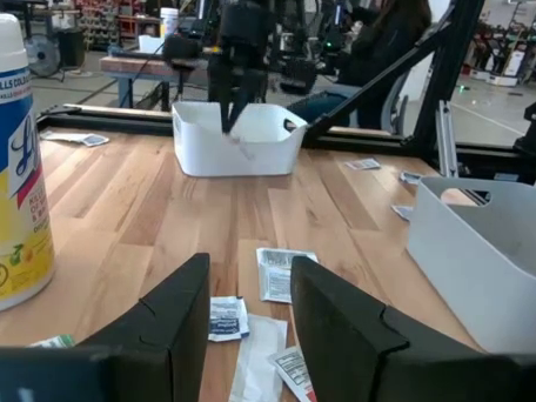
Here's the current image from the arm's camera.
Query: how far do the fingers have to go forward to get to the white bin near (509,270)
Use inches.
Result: Around 5.7 inches.
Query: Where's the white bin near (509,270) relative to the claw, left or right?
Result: Right.
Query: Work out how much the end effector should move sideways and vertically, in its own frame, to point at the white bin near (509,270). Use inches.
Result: Right: 7.7 inches / down: 3.1 inches.
